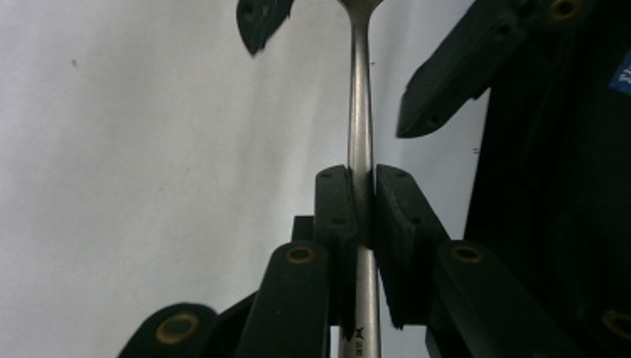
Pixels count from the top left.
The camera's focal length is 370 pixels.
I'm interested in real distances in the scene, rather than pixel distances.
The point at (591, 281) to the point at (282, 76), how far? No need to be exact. Approximately 8 in.
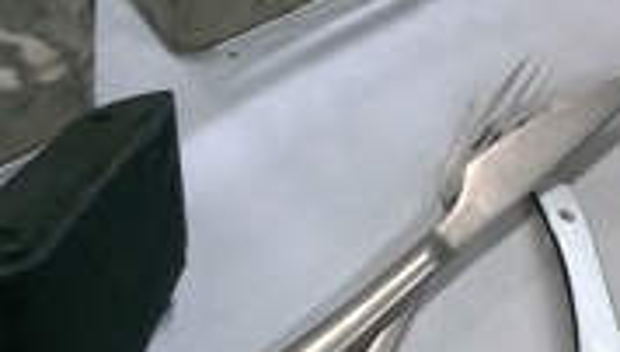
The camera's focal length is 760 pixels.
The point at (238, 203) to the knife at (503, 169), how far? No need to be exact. Approximately 3 in.
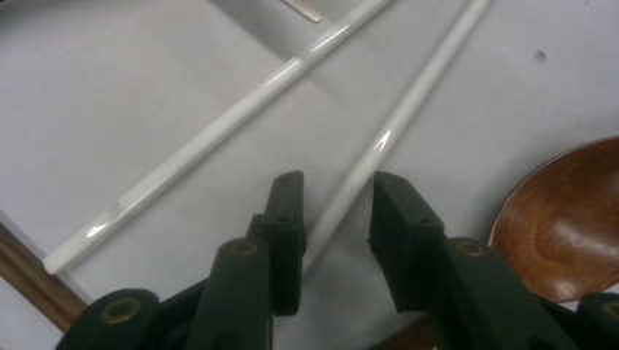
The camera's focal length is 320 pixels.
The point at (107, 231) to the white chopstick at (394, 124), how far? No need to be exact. Approximately 4 in.
